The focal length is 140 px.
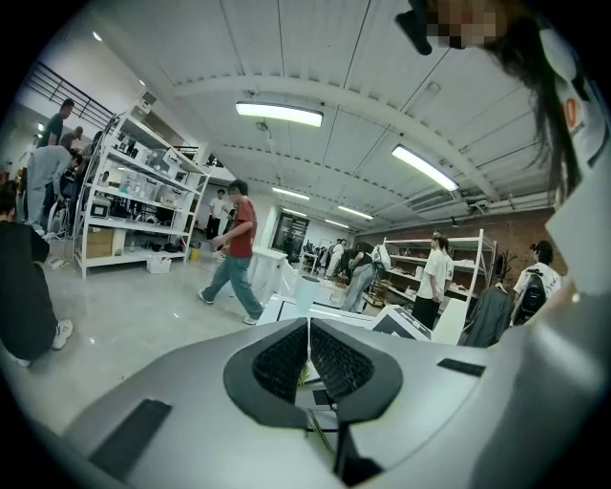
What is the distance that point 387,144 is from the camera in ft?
6.012

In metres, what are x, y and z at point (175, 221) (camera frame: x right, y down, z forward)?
(-2.714, -0.513, 2.316)

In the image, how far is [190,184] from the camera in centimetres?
240.0

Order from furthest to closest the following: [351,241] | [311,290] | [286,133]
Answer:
[351,241]
[286,133]
[311,290]

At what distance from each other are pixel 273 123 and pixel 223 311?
304.4 centimetres

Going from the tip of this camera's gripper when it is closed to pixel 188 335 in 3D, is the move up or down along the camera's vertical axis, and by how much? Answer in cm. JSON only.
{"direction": "down", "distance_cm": 75.8}

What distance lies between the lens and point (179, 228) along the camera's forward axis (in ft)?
7.793

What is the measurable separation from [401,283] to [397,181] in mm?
2667

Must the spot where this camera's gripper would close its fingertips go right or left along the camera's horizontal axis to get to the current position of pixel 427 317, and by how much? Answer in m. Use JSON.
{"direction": "right", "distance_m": 1.635}

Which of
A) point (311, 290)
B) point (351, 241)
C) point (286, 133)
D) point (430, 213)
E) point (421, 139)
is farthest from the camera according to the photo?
point (351, 241)

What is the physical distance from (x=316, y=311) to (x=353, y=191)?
13.176 feet

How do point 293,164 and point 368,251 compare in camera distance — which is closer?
point 368,251

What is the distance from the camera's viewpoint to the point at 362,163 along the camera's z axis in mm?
2552

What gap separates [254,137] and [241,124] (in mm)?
403

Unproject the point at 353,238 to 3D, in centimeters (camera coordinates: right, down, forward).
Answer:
(162.0, -27.7, 497.4)

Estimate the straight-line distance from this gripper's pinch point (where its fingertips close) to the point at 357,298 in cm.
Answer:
239.5

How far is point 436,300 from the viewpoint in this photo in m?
1.460

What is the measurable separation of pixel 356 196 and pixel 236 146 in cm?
359.3

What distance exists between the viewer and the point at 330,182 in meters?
3.773

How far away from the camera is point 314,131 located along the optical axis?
2.063 meters

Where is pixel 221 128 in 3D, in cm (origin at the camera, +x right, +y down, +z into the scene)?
(-183.2, -251.4, 229.6)

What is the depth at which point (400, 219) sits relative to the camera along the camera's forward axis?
4.279m

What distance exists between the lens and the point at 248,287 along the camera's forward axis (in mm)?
1487

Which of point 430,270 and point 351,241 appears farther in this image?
point 351,241

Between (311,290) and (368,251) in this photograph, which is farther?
(368,251)

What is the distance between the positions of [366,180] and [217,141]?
12.637 ft

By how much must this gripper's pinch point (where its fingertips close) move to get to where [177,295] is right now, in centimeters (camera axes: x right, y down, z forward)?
(-163.5, 56.3, 126.8)
